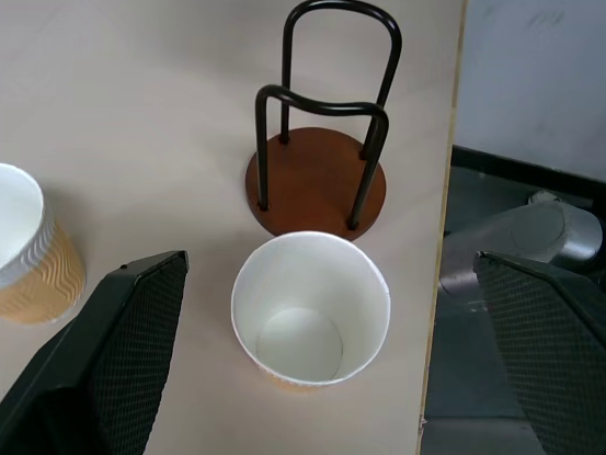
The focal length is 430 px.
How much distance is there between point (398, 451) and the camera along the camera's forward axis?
9.91 inches

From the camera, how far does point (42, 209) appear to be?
207 mm

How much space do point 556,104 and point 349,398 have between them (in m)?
0.858

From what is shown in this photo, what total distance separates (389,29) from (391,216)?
0.437ft

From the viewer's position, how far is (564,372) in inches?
2.88

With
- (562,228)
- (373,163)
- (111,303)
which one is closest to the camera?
(111,303)

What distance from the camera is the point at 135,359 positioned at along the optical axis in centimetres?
7.2

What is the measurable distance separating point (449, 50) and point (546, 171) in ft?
2.381

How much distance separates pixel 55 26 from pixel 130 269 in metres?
0.429

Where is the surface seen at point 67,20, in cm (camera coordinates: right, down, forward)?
(-22.8, -20.1, 40.9)

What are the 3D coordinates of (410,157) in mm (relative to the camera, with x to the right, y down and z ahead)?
(86, -56, 353)

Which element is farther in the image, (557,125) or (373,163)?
(557,125)

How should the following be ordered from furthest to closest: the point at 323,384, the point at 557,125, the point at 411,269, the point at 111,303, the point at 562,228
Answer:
the point at 557,125 → the point at 562,228 → the point at 411,269 → the point at 323,384 → the point at 111,303

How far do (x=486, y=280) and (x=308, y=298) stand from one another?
170mm

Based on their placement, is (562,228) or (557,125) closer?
(562,228)

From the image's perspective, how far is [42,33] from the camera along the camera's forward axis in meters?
0.398

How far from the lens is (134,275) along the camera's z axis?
3.04 inches

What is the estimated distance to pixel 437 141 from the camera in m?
0.363

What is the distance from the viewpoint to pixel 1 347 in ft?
0.850

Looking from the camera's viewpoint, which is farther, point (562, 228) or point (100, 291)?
point (562, 228)

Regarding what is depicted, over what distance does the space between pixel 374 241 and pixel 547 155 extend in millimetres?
849

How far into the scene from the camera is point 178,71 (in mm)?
381

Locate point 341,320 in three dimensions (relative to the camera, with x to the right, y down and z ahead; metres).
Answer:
(0.023, 0.057, 0.268)
